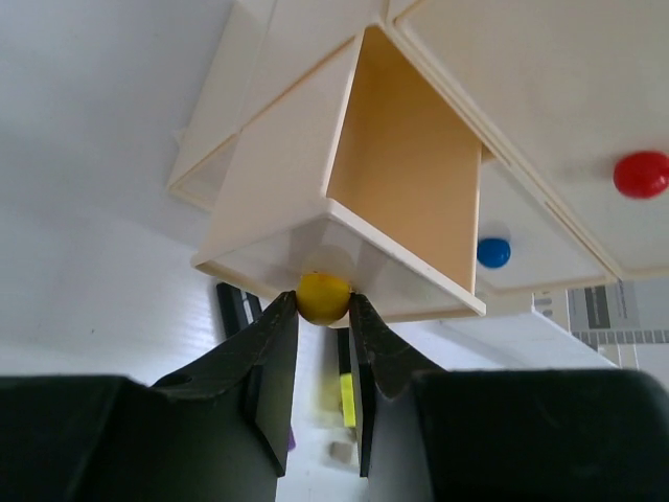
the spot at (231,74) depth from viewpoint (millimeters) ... 216
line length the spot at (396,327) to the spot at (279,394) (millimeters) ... 251
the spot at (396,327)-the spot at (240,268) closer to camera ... spot at (240,268)
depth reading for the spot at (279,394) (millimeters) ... 107
